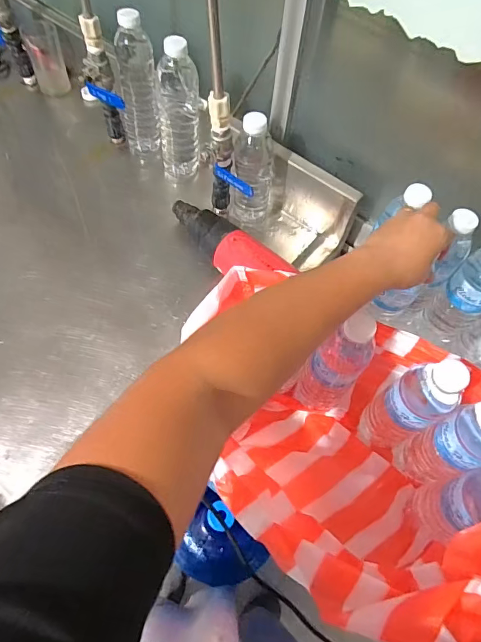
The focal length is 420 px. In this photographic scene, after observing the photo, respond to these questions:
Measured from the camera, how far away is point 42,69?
2.626 ft

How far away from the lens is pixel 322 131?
62.4 cm

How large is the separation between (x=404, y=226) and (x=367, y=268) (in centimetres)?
7.6

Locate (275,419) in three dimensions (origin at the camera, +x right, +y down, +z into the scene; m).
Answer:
(0.047, 0.135, 0.572)

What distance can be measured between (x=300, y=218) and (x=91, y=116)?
0.51 m

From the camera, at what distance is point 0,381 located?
542mm

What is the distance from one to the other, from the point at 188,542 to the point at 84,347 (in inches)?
21.70

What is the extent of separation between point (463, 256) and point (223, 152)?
13.75 inches

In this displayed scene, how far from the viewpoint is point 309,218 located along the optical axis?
2.223 feet

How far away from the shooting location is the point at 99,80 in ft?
2.14

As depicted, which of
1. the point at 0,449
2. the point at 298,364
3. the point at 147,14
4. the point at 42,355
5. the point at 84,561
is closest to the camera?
the point at 84,561

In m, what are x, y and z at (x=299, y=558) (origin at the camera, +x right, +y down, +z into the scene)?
(0.051, 0.208, 0.367)

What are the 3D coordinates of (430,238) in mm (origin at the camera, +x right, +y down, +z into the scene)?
(186, -81, 408)

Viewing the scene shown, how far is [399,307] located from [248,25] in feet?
1.61

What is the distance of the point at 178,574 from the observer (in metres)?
1.13

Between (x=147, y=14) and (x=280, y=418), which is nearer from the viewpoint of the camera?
(x=280, y=418)

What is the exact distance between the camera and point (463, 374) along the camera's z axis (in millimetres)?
398

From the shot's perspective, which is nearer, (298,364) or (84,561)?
(84,561)

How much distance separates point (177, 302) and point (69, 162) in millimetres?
578

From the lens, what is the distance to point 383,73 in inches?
27.35

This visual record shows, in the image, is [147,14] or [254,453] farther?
[147,14]

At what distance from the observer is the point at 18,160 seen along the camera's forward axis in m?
1.21

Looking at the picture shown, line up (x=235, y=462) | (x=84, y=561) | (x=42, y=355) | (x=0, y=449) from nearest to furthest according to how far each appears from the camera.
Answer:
(x=84, y=561), (x=235, y=462), (x=0, y=449), (x=42, y=355)
